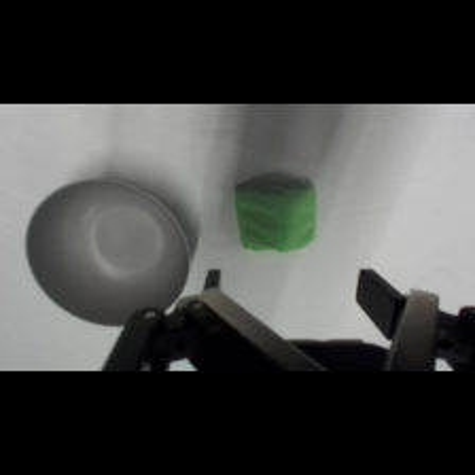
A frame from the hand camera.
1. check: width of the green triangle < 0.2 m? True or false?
true
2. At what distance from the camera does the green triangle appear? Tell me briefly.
About 0.295 m.
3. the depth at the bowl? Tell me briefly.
The camera is 0.344 m from the bowl.
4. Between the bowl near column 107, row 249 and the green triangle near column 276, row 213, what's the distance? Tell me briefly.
The distance is about 0.229 m.
